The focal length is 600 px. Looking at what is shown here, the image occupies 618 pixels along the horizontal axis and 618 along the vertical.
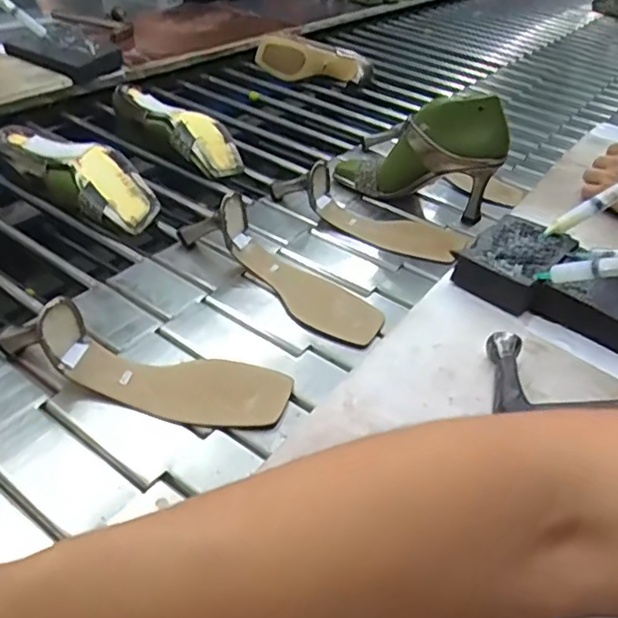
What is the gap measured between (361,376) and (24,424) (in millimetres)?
272

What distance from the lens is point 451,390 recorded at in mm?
480

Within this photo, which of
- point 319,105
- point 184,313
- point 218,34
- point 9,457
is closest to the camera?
point 9,457

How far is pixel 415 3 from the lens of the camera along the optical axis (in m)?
1.79

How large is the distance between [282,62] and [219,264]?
2.149 ft

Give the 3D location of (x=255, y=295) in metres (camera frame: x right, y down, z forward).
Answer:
(-0.057, -0.014, 0.638)

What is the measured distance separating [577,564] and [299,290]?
0.44 meters

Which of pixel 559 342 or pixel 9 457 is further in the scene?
pixel 559 342

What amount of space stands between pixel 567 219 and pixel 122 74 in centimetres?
77.7

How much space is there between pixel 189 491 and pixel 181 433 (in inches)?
2.09

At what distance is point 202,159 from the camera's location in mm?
828

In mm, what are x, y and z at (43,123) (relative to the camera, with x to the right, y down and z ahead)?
(-418, -292, 940)

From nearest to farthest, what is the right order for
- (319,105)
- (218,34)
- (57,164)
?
(57,164)
(319,105)
(218,34)

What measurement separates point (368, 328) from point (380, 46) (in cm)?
116.3

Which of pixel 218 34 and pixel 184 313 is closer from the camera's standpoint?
pixel 184 313

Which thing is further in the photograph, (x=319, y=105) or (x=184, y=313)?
(x=319, y=105)

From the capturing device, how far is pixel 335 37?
151.8 cm

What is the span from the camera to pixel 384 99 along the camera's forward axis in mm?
1177

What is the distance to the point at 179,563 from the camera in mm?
238

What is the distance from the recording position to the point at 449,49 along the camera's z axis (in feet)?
5.04

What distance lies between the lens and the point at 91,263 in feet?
3.39

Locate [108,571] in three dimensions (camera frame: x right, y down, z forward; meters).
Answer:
(-0.078, 0.102, 0.235)

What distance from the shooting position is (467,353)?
0.52 m
